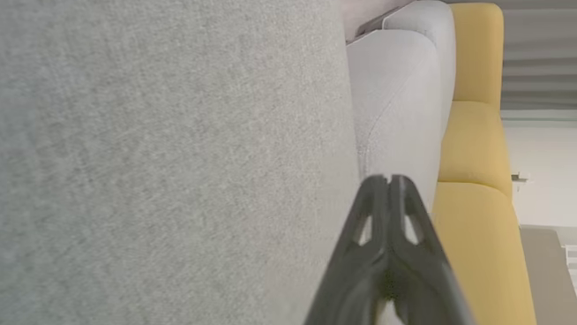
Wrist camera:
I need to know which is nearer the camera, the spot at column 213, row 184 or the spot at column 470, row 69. spot at column 213, row 184
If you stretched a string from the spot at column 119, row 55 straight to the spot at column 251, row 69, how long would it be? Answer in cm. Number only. 7.6
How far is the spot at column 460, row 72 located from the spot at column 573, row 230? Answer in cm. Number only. 128.7
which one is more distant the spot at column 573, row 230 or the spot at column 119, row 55 spot at column 573, row 230
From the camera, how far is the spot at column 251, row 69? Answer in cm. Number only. 21.0
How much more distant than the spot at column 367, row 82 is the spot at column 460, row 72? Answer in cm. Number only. 182.4
